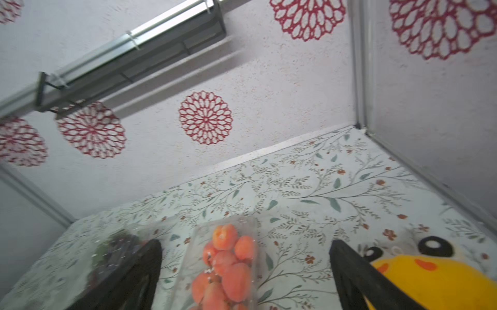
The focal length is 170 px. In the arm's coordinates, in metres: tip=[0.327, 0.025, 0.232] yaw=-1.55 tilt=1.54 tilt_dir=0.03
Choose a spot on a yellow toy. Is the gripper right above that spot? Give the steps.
Yellow toy: pixel (430, 281)
Spot straight below the gripper: below the image
Offset right in the image ≈ 0.120 m
Offset up in the image ≈ 0.030 m
Image right, in the arm's axes = (cos(yaw), sin(yaw)) = (cos(-1.55), sin(-1.55)) = (0.021, -1.000)
Image up, in the arm's axes = (-sin(yaw), cos(yaw)) = (1.000, 0.021)
Move = offset right * image right + offset up * image up = 0.120 * (0.021, -1.000) + 0.030 * (1.000, 0.021) = (0.033, -0.119) m
Target = tip + move = (0.327, 0.025) + (0.033, -0.119) = (0.360, -0.094) m
Length of the move = sqrt(0.033^2 + (-0.119)^2) = 0.123 m
Lined up (within 0.02 m)? 0.123 >= 0.02, so no
